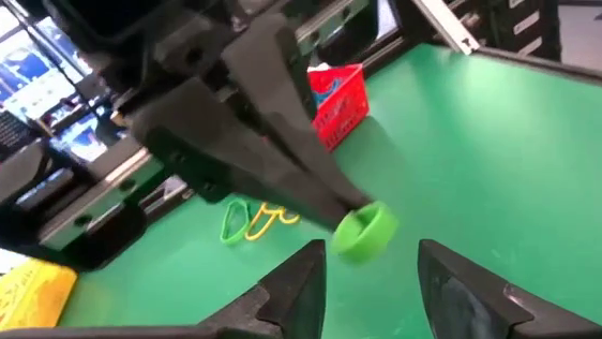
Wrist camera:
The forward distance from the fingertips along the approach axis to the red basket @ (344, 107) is 0.314 m.
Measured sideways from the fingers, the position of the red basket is 0.006 m to the left.
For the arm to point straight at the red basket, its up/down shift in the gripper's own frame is 0.015 m up.
